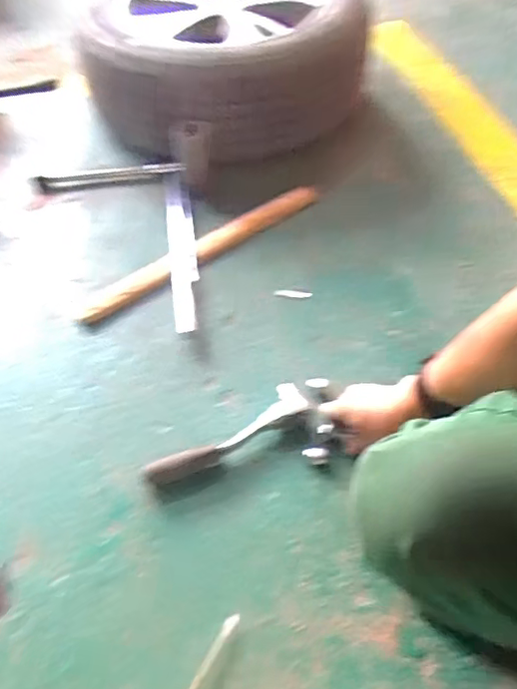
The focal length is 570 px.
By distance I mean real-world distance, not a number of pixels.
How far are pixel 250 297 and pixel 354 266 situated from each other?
200 mm

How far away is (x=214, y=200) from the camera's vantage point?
1142 mm

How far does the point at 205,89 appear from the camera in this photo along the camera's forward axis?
1.042 meters

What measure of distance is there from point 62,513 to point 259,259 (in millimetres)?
521

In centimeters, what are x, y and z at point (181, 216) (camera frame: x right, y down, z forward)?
(-14.3, -23.4, 106.3)

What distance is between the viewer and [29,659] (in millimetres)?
597

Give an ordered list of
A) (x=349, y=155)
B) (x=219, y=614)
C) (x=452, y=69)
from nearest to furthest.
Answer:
(x=219, y=614)
(x=349, y=155)
(x=452, y=69)

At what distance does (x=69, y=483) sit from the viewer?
74.4 cm

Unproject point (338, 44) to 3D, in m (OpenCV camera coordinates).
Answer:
(0.147, -0.552, 1.101)

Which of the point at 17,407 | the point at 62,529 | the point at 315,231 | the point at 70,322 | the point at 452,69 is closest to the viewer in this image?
the point at 62,529

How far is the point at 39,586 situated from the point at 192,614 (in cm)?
18.8

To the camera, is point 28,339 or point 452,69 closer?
point 28,339

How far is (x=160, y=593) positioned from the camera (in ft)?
2.135

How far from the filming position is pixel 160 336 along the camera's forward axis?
0.889m

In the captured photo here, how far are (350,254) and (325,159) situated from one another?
32.4 cm

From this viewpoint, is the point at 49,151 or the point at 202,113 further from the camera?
the point at 49,151

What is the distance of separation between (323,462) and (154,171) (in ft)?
2.303

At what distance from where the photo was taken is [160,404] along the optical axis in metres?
0.813

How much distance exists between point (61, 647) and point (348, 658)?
0.320 metres

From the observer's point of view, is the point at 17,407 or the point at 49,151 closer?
the point at 17,407

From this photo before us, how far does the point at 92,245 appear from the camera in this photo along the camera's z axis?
3.376ft

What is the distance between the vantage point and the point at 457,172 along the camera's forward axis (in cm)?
126.7

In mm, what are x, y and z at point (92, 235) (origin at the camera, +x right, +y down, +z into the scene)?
(-306, -199, 1049)
